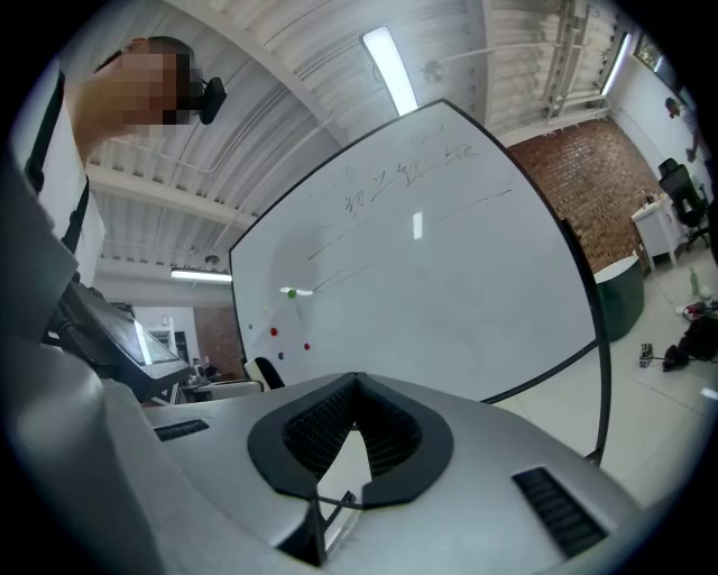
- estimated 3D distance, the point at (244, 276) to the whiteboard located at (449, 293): 84.6 centimeters.
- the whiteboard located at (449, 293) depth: 36.7 centimeters.
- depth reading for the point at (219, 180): 133.8 centimeters.
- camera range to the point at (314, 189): 57.8 centimeters.
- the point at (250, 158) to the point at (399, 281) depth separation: 88.1 centimeters.
